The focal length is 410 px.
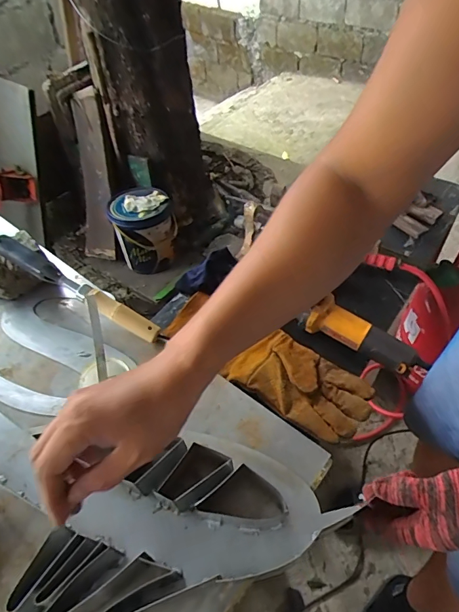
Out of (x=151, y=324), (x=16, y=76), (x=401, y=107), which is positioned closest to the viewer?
(x=401, y=107)

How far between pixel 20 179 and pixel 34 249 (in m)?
1.108

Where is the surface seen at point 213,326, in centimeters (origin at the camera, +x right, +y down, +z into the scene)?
(-1.3, 1.7, 33.6)

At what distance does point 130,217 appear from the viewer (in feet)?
4.619

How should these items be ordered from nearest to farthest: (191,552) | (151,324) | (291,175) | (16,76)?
(191,552), (151,324), (16,76), (291,175)

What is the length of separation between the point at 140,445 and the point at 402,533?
30.1 cm

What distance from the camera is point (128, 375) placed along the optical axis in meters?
0.332

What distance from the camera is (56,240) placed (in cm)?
170.9

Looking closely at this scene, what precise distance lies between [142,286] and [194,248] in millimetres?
284

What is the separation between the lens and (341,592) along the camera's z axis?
1030 millimetres

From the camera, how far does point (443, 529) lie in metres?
0.385

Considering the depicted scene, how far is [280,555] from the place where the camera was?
1.410 ft

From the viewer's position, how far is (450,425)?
644 mm

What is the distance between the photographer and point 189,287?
0.887 metres

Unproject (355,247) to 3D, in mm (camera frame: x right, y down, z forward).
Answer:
(114, -53, 371)

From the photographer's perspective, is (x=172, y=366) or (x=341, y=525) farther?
(x=341, y=525)

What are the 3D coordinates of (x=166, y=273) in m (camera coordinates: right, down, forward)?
(-0.237, -0.123, 1.551)

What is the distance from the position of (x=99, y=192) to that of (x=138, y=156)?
20.9 cm

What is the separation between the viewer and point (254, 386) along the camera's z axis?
0.716 meters

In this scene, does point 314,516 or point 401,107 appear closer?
point 401,107

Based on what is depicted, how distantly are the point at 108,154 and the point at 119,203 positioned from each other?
0.182 metres

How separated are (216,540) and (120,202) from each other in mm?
1236

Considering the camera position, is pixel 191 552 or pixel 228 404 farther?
pixel 228 404
